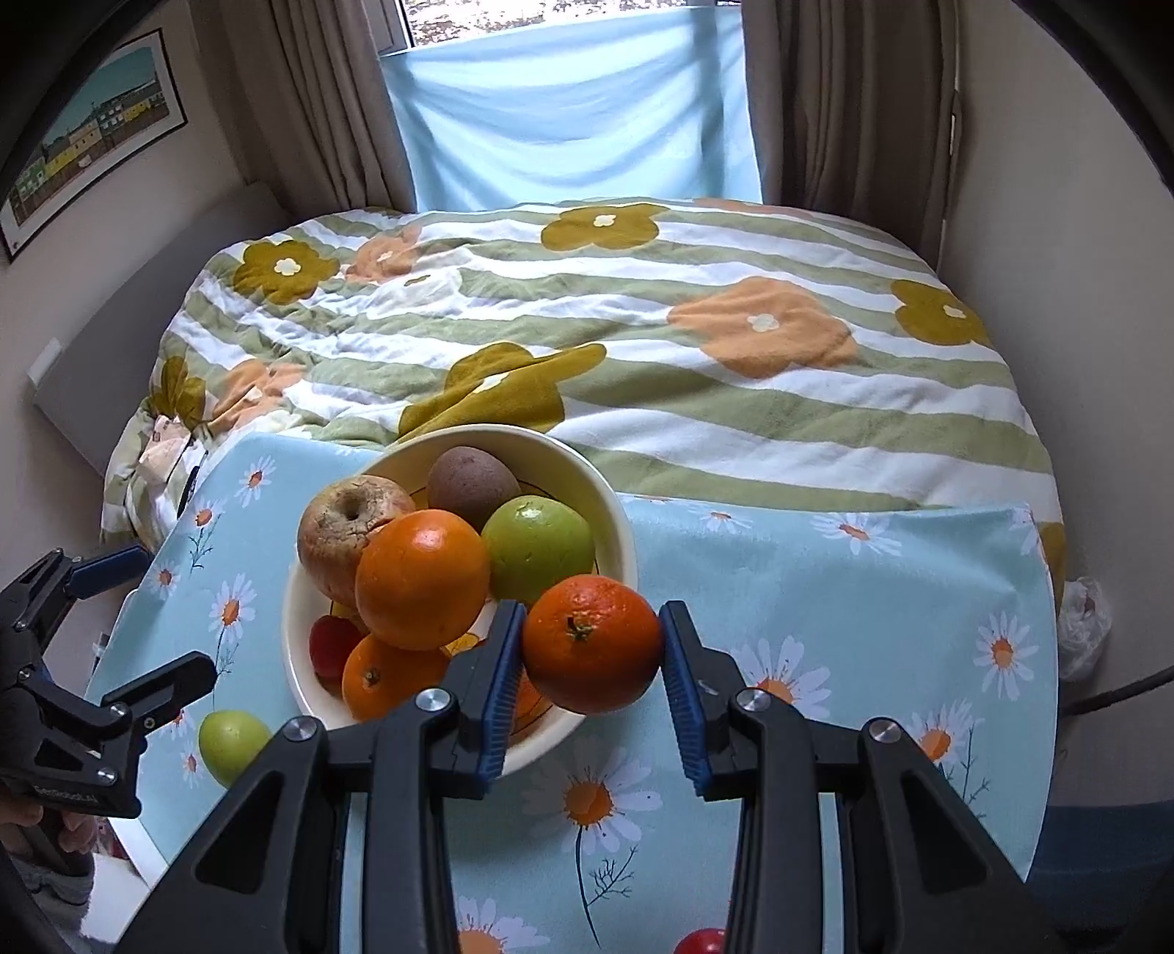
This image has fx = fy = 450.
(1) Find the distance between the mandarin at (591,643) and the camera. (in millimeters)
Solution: approximately 99 mm
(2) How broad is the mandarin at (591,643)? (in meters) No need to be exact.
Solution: approximately 0.03 m
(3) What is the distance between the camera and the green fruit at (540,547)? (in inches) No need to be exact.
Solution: approximately 7 in
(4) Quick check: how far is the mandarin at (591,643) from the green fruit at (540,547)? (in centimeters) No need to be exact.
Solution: approximately 9 cm
